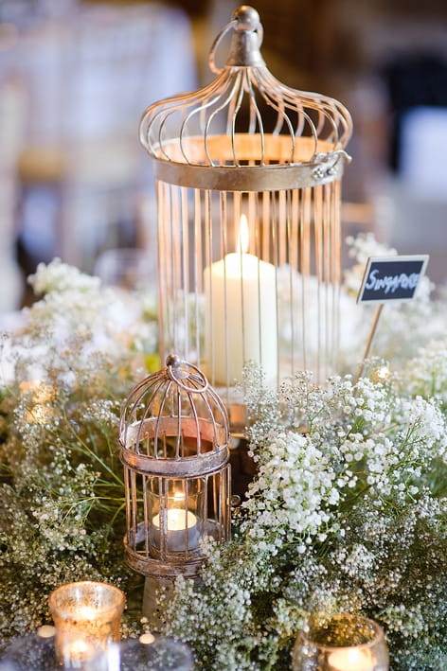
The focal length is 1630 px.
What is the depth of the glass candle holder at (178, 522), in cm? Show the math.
Edge pixels: (173, 480), (173, 555)
Real span ≈ 6.5 cm
Span in pixels = 555 - 480 = 75 px
Depth = focal length · real span / span in pixels = 1630 · 6.5 / 75 = 141.3 cm
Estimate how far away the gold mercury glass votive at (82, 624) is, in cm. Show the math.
Edge pixels: (82, 581), (82, 668)
Real span ≈ 7.0 cm
Span in pixels = 668 - 581 = 87 px
Depth = focal length · real span / span in pixels = 1630 · 7.0 / 87 = 131.1 cm
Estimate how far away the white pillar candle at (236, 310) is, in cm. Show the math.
Edge pixels: (241, 215), (241, 377)
Real span ≈ 15.2 cm
Span in pixels = 377 - 215 = 162 px
Depth = focal length · real span / span in pixels = 1630 · 15.2 / 162 = 152.9 cm
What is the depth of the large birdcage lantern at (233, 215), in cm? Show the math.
Edge pixels: (238, 7), (275, 386)
Real span ≈ 35.8 cm
Span in pixels = √((275 - 238)² + (386 - 7)²) = 381 px
Depth = focal length · real span / span in pixels = 1630 · 35.8 / 381 = 153.2 cm
